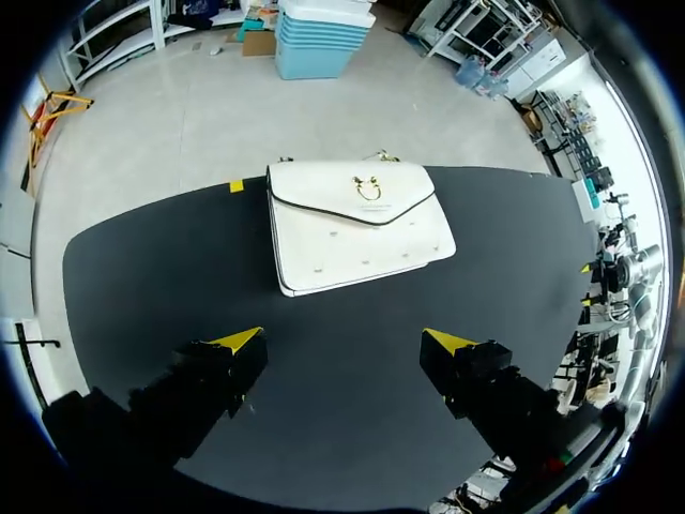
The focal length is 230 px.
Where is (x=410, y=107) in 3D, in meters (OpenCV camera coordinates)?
(0.580, -1.250, 1.570)

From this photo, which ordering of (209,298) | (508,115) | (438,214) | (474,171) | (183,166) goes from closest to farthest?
(209,298)
(438,214)
(474,171)
(183,166)
(508,115)

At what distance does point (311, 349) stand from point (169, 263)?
19.2 cm

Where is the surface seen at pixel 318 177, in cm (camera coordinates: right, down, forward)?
(-2.3, -7.6, 21.3)

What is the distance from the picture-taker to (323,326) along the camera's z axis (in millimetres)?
248

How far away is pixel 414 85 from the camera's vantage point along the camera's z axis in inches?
68.09

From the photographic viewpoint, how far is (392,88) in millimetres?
1575

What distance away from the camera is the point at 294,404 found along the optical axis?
8.56 inches

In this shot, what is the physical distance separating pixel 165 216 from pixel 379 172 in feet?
0.85

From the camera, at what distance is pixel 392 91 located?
5.125ft

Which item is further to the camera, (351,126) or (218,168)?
(351,126)

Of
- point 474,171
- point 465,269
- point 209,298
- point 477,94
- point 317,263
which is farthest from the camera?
point 477,94

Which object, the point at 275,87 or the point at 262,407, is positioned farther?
the point at 275,87

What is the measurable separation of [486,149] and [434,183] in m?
2.26

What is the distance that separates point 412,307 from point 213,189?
0.30 m

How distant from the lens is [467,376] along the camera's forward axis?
0.209 ft

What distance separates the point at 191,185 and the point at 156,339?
1011 millimetres

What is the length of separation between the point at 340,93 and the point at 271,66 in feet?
1.98

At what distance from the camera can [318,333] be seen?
0.24 m

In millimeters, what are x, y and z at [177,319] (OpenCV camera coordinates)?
(-184, 72, 196)

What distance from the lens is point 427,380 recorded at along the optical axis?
0.27 meters

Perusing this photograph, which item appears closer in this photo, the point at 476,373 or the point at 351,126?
the point at 476,373

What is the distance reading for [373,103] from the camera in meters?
1.43
